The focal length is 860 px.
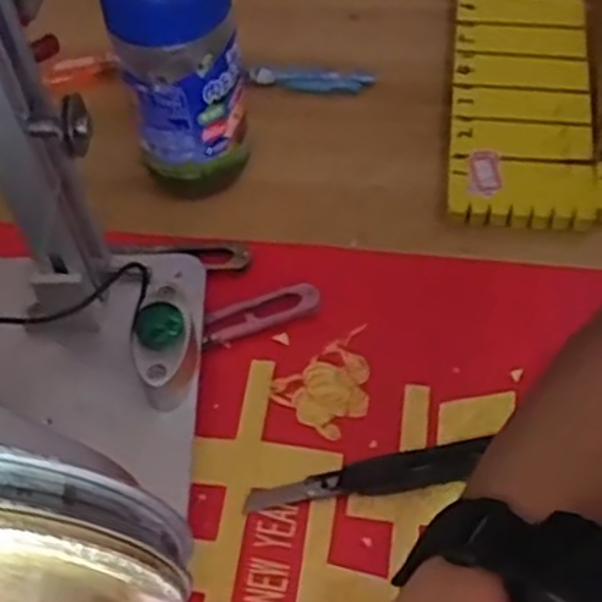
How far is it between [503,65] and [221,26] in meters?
0.205

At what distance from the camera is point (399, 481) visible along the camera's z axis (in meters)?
0.405

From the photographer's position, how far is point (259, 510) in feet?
1.306

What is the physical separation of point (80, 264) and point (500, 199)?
0.777ft

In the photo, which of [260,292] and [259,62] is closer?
[260,292]

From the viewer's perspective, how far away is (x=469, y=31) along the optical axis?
574mm

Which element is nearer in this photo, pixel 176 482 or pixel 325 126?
pixel 176 482

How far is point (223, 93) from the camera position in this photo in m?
0.463

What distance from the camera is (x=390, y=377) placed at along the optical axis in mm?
440

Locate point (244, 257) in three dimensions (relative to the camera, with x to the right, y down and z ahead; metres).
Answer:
(-0.032, -0.024, 0.483)

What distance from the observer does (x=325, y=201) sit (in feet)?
1.688

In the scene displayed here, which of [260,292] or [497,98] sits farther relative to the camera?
[497,98]

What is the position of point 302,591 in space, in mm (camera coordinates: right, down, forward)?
(1, 129, 377)

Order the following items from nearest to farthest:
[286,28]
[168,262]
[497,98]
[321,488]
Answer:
[321,488], [168,262], [497,98], [286,28]

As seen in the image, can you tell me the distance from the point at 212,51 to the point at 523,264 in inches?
7.93

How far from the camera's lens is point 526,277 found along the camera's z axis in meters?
0.476

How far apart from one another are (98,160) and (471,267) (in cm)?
23.5

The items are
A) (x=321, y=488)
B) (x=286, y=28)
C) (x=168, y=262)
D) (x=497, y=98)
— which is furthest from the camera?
(x=286, y=28)

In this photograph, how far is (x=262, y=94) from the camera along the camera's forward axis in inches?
21.94

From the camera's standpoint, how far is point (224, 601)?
0.375 meters

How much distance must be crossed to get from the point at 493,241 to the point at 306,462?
0.170 meters

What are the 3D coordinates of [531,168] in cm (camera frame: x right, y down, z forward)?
(13.2, -7.5, 50.4)

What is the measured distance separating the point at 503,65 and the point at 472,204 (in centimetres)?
11.5
